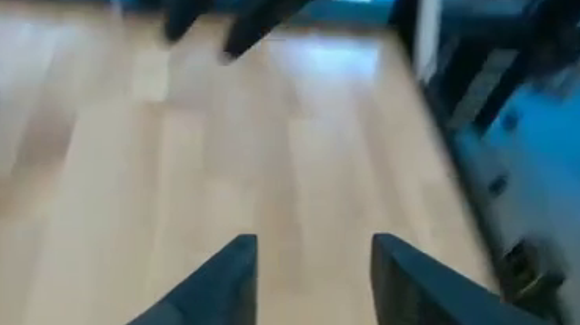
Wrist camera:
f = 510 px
Prompt: I'd like to know how much farther point 337,113 is than point 3,173 from where the camera is. I need it in centimeters.
Response: 15.9 cm

Prompt: Point 572,143 and point 241,87: which is further from the camera?
Response: point 572,143

Prompt: Work out how much farther point 19,157 lies from the camera than point 124,291 does. I need it in centimeters.
Response: 7.2 cm

Prompt: At what distance from the camera does point 54,234 appear? I need it in centimeters.
Response: 45.0 cm

Prompt: How far are point 337,113 and point 241,87 from each other? I need it in centimeters.
Response: 12.5 cm

